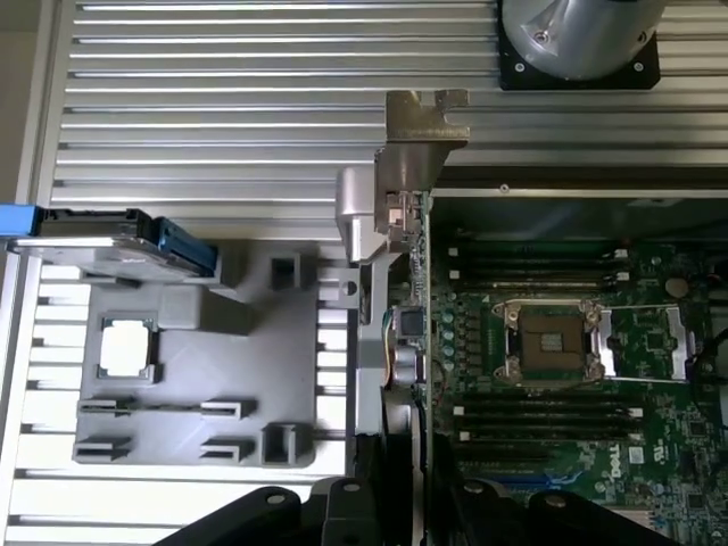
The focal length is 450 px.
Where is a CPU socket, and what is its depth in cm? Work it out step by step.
Location: (552, 334)
Endpoints: (505, 344), (598, 342)
Apparent size = √((598 - 505)² + (344 - 342)²) = 93 px
True size ≈ 8.0 cm
Depth = focal length · true size / apparent size = 450 · 8.0 / 93 = 38.7 cm
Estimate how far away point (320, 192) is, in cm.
44.5
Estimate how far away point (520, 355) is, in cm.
39.2
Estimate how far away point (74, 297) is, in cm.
43.7
